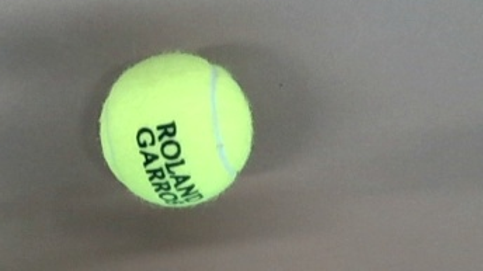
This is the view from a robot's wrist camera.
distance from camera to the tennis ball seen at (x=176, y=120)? 0.225 m.
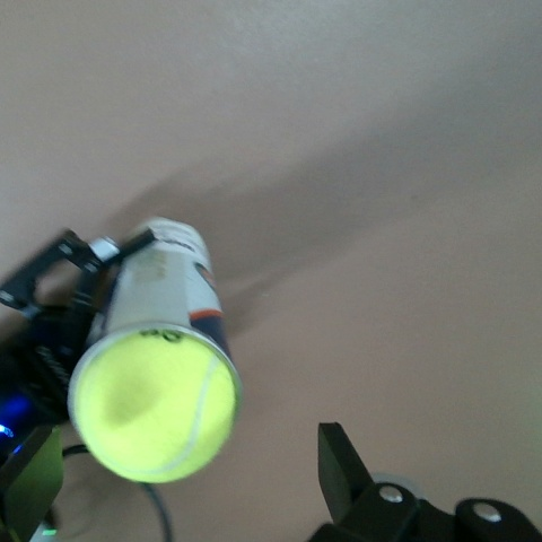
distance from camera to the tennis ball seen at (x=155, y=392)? 0.181 m.
